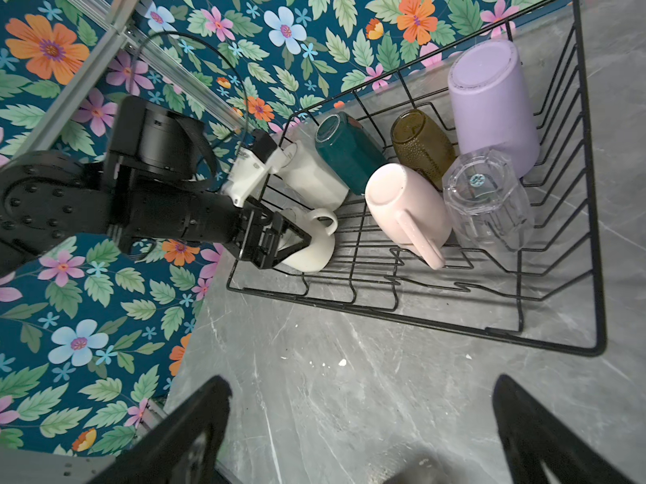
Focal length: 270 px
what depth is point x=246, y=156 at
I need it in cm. about 35.1 cm
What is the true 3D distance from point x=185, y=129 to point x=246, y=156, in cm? about 7.8 cm
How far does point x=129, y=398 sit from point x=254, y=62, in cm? about 80.1 cm
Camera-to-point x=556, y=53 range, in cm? about 33.7 cm
